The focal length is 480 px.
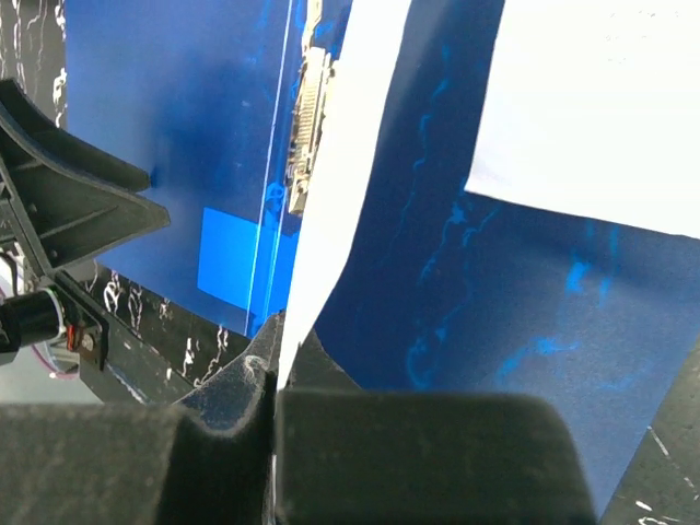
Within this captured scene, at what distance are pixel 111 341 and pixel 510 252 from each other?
45.4cm

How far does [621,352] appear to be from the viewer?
0.230 meters

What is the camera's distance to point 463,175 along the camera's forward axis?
256mm

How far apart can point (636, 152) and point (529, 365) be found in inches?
4.47

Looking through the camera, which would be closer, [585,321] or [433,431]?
[433,431]

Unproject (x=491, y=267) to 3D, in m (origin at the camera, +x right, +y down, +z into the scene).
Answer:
(0.074, 0.003, 0.257)

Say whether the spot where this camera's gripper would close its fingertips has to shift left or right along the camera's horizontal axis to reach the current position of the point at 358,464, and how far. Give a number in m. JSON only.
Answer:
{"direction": "right", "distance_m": 0.021}

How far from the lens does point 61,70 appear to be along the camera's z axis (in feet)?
1.518

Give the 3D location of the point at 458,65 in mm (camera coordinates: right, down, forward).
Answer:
(55, -100, 246)

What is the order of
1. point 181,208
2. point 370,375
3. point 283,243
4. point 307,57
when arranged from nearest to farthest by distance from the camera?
point 307,57, point 370,375, point 283,243, point 181,208

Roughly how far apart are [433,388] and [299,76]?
0.212 metres

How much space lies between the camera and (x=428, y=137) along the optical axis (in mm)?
262

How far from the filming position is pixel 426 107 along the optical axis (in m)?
0.260

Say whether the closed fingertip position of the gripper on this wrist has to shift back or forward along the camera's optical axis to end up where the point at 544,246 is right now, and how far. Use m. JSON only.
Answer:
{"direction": "forward", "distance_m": 0.092}

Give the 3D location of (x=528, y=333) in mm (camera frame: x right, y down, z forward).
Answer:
(92, 37, 252)

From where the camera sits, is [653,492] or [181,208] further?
[181,208]

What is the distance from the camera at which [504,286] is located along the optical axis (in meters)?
0.255

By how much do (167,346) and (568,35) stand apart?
399 mm

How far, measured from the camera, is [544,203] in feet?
0.762

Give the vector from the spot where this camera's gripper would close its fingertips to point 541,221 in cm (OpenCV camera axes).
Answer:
(11.3, -3.9, 9.0)

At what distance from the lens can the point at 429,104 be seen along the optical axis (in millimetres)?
258

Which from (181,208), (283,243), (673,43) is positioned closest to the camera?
(673,43)

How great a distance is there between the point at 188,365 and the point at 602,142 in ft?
1.216

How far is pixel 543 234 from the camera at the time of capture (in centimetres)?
24.0

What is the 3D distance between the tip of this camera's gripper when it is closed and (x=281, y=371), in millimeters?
54

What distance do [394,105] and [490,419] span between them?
0.844ft

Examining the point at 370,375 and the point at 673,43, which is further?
the point at 370,375
